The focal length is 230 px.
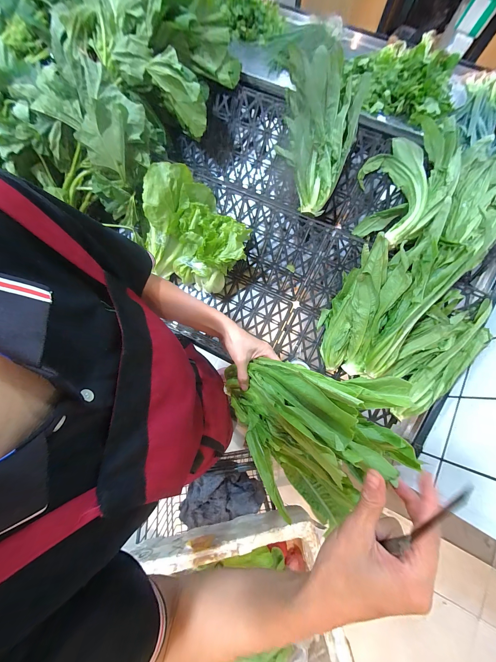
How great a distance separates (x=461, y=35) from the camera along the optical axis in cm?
159.5

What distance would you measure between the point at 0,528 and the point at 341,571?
0.236 metres

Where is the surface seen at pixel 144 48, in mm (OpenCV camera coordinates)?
(-226, -613, 506)

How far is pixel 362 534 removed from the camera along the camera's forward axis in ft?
0.629

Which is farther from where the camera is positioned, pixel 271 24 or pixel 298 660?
pixel 271 24

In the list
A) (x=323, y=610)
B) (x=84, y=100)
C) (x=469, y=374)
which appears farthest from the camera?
(x=469, y=374)

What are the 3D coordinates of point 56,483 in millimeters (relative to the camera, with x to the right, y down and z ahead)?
(-142, 113, 168)

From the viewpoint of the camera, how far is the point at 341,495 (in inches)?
10.67

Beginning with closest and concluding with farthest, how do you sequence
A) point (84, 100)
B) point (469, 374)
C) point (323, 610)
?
point (323, 610) < point (84, 100) < point (469, 374)

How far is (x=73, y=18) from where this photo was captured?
1.781 ft

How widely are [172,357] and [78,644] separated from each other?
0.777ft

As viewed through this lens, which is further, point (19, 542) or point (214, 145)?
point (214, 145)

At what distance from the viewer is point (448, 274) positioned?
46.4 cm

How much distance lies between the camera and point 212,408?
483 millimetres

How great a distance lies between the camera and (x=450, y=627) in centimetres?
118.7

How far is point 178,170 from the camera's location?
0.501 metres

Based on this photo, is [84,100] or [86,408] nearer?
[86,408]

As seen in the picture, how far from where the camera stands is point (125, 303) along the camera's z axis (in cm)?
25.7

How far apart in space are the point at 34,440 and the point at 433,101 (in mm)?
1086

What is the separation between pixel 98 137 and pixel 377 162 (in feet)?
2.060

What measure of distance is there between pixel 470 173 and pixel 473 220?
0.109 m

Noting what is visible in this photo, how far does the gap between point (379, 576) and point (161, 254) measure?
65.1cm

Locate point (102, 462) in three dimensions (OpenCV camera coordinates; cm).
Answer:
(-12.4, 11.3, 19.4)
